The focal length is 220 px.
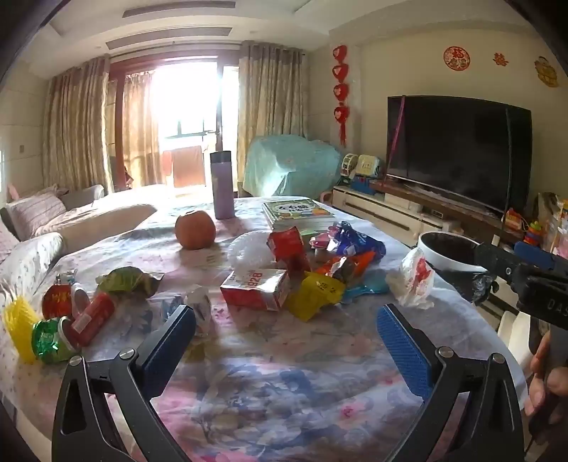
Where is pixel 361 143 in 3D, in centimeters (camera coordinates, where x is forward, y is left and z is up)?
(189.1, -69.1, 94.6)

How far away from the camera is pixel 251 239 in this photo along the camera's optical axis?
0.36 m

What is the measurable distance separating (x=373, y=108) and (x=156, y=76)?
2497 mm

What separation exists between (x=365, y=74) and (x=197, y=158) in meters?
2.53

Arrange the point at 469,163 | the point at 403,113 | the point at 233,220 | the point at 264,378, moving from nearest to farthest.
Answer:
1. the point at 264,378
2. the point at 233,220
3. the point at 469,163
4. the point at 403,113

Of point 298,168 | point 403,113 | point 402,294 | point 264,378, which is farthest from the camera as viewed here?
point 298,168

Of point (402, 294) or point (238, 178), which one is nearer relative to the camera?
point (402, 294)

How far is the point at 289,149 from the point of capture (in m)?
2.08

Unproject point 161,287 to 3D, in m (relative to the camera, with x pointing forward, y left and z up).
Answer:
(0.331, 0.207, -0.070)

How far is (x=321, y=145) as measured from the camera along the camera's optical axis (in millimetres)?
2157

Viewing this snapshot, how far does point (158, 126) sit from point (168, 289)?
10.431ft

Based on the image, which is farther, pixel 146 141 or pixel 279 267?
pixel 146 141

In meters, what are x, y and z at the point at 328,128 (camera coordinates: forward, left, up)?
(2.214, -0.445, 1.265)

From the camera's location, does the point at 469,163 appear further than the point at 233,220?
Yes

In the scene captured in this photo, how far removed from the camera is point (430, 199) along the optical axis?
1.25m

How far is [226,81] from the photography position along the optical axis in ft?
6.78

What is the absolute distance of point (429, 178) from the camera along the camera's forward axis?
1.33 meters

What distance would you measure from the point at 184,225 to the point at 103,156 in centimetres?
232.7

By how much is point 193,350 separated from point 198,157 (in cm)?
335.4

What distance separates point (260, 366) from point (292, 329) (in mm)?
65

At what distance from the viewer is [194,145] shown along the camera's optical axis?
2.96 m

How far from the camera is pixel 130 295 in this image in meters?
0.30

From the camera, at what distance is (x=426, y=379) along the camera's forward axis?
6.0 centimetres
